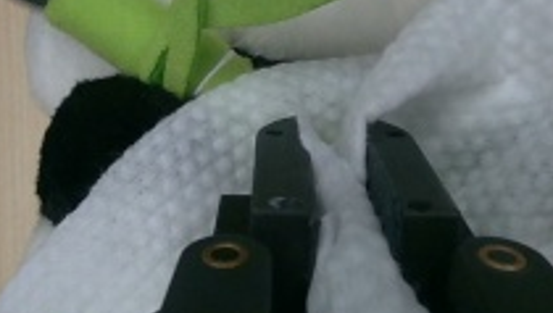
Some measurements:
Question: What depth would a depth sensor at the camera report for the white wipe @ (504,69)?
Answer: 105 millimetres.

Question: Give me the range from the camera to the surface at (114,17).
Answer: 124 millimetres.

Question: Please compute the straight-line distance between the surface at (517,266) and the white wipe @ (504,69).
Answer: 49 millimetres.

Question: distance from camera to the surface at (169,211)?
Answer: 93 millimetres.

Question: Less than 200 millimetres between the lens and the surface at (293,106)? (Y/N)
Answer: Y.

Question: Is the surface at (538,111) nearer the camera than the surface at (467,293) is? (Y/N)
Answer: N.

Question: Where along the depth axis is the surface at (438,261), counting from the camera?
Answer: 76 millimetres.

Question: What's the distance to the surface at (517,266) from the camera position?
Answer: 68 millimetres.

